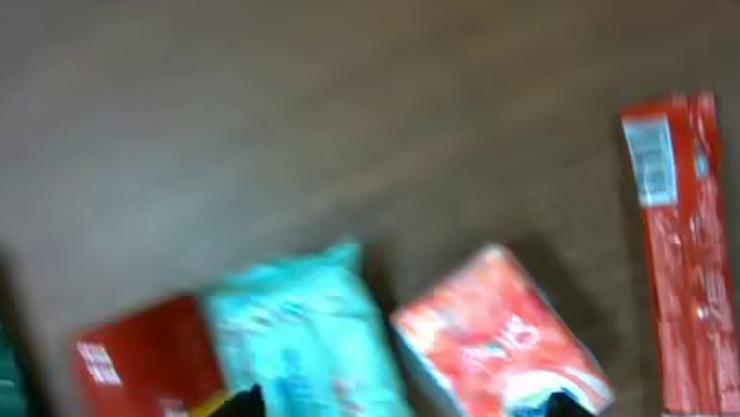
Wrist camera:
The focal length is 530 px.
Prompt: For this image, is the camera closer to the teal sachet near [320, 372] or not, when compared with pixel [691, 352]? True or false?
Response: false

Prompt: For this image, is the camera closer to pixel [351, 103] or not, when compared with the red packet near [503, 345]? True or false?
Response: false

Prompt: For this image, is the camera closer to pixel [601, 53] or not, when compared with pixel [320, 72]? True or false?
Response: true

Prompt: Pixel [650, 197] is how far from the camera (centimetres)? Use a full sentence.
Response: The range from the camera to pixel [650, 197] is 19.6 cm.

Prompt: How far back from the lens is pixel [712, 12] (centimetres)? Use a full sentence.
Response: In this image, the depth of pixel [712, 12] is roughly 19.8 cm.

